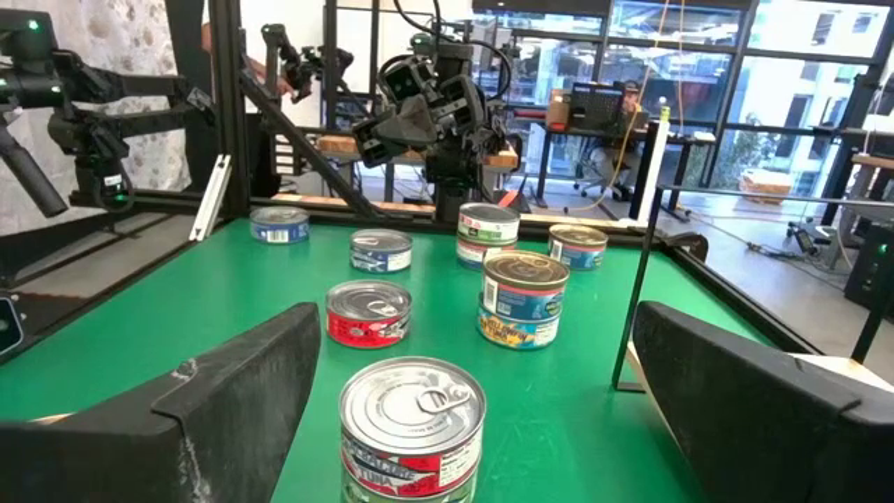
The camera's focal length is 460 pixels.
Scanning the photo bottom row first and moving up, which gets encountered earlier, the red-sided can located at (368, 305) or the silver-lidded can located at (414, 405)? the silver-lidded can
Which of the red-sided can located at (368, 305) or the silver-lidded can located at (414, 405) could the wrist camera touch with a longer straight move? the red-sided can
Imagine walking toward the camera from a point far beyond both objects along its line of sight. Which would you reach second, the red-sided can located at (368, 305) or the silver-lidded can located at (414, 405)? the silver-lidded can
